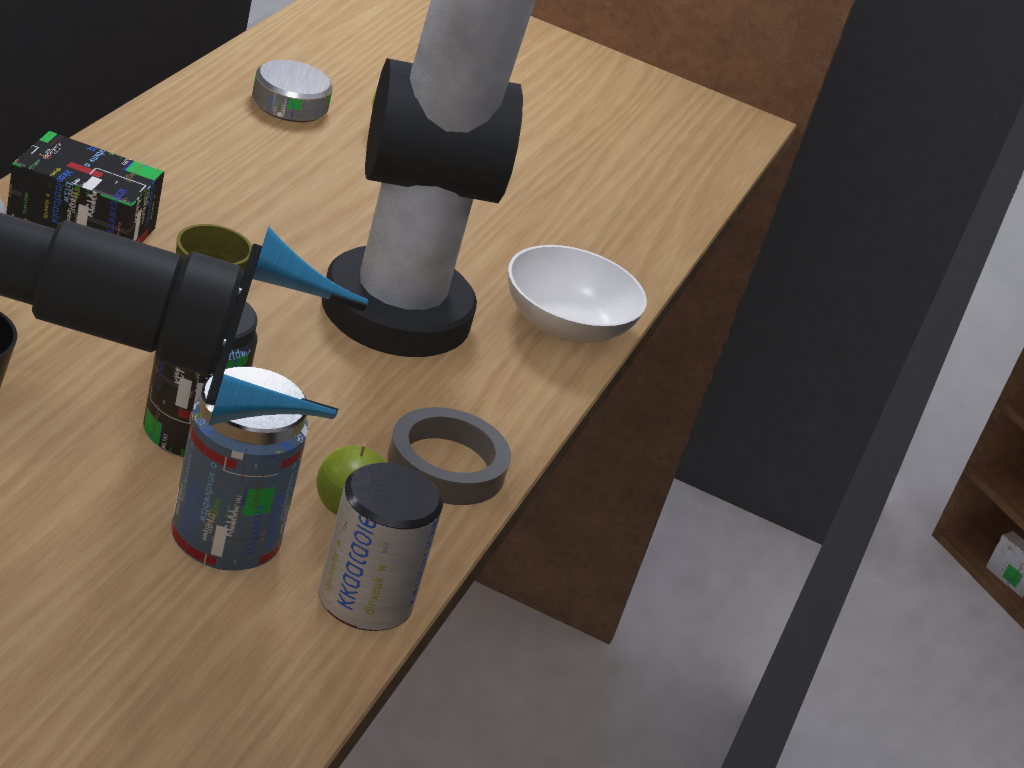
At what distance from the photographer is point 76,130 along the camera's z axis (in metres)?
2.270

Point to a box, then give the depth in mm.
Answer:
(84, 188), 1689 mm

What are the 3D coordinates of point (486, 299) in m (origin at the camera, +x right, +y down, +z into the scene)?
(-0.025, -0.083, 1.830)

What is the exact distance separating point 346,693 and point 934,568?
2.064 meters

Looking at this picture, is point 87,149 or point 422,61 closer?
point 422,61

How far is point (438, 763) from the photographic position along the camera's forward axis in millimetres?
2562

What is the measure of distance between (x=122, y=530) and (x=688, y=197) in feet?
2.984

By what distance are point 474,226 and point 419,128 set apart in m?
0.350

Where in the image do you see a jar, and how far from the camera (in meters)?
[238, 480], 1.362 meters

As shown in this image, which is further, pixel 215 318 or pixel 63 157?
pixel 63 157

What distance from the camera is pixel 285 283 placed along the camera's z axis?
1.174 m

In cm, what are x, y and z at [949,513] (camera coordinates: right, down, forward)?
(76.5, 22.6, 326.0)

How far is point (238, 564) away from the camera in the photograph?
141.0 cm

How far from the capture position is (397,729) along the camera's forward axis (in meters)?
2.595

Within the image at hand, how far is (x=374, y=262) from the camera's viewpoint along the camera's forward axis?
1.704 m

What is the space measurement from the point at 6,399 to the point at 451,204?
1.379ft

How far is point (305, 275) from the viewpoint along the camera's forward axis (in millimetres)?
1165

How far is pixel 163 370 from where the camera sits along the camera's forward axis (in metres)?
1.475

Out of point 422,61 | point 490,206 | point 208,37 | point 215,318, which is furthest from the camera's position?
point 208,37
